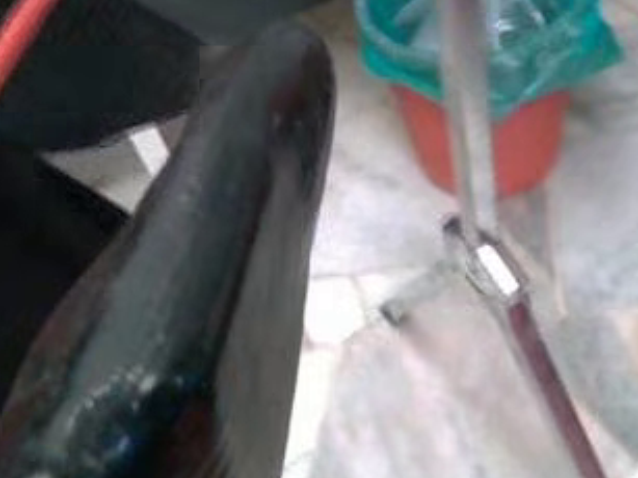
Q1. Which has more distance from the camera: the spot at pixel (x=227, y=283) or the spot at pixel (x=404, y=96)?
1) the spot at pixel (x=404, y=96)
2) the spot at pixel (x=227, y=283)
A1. 1

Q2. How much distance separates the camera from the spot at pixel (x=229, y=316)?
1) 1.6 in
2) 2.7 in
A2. 2

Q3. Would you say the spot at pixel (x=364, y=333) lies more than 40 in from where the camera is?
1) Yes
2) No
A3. 2

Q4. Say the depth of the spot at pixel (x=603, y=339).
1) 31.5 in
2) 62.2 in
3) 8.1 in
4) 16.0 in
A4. 1

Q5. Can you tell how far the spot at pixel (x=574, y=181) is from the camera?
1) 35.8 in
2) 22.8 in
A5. 1

